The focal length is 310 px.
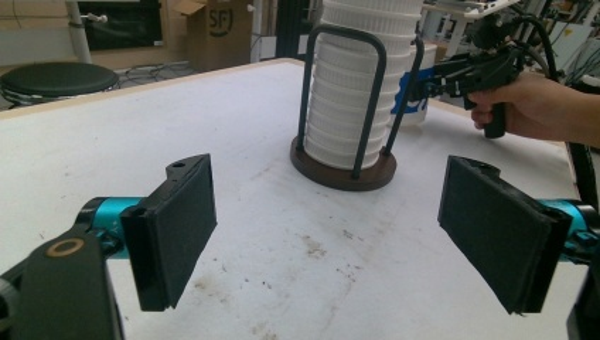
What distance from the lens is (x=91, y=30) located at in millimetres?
2069

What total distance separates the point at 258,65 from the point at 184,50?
234.7 centimetres

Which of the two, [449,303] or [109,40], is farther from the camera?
[109,40]

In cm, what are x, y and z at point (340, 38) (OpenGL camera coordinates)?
(3.1, 9.8, -23.1)

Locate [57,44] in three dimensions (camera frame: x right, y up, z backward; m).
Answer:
(-1.212, 0.621, -1.524)

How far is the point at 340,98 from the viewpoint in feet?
0.820

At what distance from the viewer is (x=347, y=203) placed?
0.256 meters

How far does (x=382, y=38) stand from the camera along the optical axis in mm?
221

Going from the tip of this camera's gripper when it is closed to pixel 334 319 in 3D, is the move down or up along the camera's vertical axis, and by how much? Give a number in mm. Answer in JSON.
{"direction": "down", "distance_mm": 75}

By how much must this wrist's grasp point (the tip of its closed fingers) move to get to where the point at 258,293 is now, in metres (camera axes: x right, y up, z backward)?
(-0.034, -0.064, -0.060)

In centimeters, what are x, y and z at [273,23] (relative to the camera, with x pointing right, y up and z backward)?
(-19.1, 110.1, -231.9)

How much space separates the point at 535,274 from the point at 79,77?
124.6 centimetres

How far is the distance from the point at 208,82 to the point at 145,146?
0.714 ft

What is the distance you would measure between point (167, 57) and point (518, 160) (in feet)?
8.886

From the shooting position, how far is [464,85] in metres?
0.334

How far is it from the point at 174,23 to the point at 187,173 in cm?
282.4

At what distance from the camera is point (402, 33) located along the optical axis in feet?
0.740

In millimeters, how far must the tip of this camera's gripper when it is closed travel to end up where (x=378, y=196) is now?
172

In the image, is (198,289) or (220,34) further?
(220,34)

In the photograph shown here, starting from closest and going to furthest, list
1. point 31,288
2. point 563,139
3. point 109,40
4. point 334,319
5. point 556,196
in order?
point 31,288 < point 334,319 < point 556,196 < point 563,139 < point 109,40

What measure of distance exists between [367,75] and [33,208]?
0.254 meters

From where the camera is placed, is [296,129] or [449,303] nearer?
[449,303]

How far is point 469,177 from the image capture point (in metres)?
0.092

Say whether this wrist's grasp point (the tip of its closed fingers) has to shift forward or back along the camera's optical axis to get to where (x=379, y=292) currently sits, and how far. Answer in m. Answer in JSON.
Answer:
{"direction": "forward", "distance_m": 0.072}

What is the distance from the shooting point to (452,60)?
414mm

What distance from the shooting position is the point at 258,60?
2172 mm

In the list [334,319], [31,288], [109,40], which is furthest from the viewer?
[109,40]
